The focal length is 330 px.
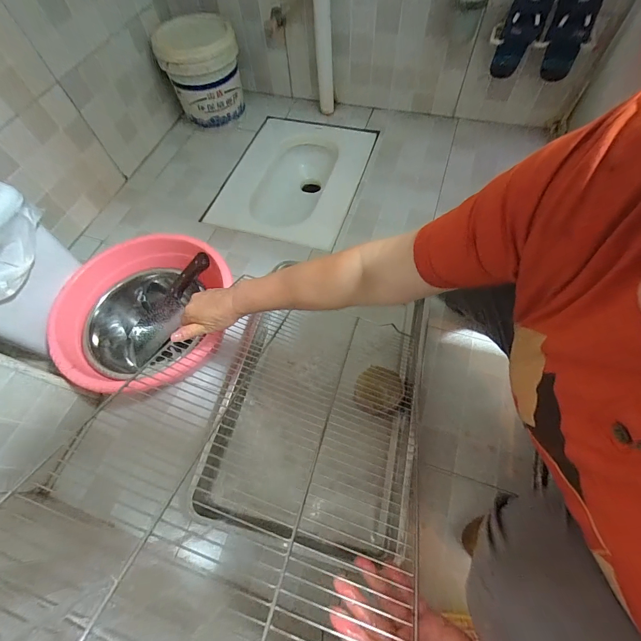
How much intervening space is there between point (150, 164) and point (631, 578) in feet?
4.482

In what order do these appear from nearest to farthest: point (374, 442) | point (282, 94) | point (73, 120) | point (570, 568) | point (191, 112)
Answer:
point (570, 568)
point (374, 442)
point (73, 120)
point (191, 112)
point (282, 94)

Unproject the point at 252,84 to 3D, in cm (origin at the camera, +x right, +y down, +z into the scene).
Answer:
(-25.5, -88.4, 121.9)

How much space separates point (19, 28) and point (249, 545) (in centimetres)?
121.9

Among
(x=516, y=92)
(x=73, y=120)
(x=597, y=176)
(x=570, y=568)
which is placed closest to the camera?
(x=597, y=176)

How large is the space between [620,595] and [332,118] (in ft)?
4.501

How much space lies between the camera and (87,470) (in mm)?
632

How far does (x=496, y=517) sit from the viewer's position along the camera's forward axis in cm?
30.6

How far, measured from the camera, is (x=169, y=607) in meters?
0.412

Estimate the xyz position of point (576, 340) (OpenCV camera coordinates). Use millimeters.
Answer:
(183, 14, 232)

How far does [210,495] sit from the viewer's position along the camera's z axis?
624 mm

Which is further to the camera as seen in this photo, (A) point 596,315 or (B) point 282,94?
(B) point 282,94

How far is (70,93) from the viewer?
855 millimetres

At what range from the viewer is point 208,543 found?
1.967 ft

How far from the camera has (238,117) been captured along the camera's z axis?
115.2cm

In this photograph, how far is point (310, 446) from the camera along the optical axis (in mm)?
704

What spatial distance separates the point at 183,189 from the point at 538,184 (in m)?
1.071

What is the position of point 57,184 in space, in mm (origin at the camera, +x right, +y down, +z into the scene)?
(-716, -372, 886)

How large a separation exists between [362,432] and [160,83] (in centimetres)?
122.7

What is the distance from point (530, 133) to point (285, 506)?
129.0cm

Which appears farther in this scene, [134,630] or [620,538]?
[134,630]

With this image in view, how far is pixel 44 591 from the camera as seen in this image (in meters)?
0.349

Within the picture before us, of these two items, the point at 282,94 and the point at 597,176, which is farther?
the point at 282,94
